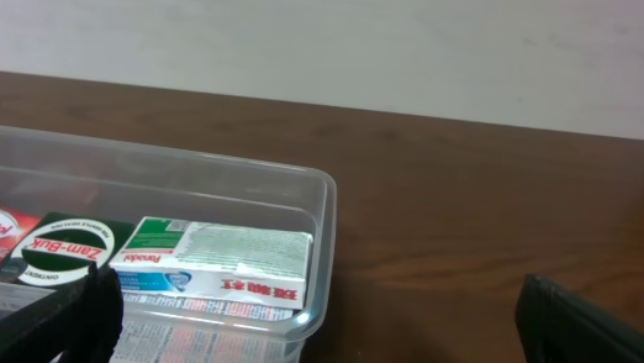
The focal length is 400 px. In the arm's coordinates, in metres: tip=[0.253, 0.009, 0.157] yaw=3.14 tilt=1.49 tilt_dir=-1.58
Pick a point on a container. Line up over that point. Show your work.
Container: pixel (38, 172)
Where the gripper would land: below the picture
Offset right in the picture: about -0.205 m
Offset up in the picture: about 0.186 m
Picture right, in the arm's axes = (cos(yaw), sin(yaw)) = (cos(3.14), sin(3.14)) = (-1.000, 0.002)
Picture up, in the arm's axes = (-sin(yaw), cos(yaw)) = (-0.002, -1.000)
Move = offset right * picture right + offset up * picture up = -0.205 * (-1.000, 0.002) + 0.186 * (-0.002, -1.000) = (0.205, -0.186) m
Goal = tip + move = (0.253, 0.009) + (0.205, -0.186) = (0.458, -0.177) m
Distance to move = sqrt(0.205^2 + (-0.186)^2) = 0.277 m
Lined up to begin with (within 0.02 m)? 0.277 >= 0.02, so no
